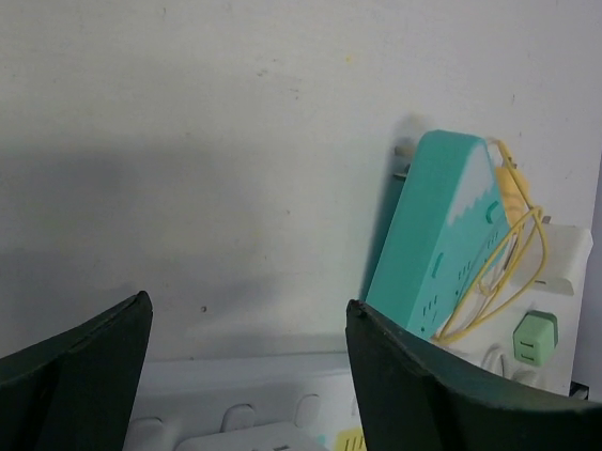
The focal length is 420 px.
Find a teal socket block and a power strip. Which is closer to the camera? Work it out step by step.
Teal socket block: at (535, 337), depth: about 41.5 cm
Power strip: at (187, 399), depth: about 15.4 cm
Depths: 15.4 < 41.5
Closer to the camera: power strip
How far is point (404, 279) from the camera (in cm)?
23.4
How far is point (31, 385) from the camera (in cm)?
7.5
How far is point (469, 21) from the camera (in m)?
0.292
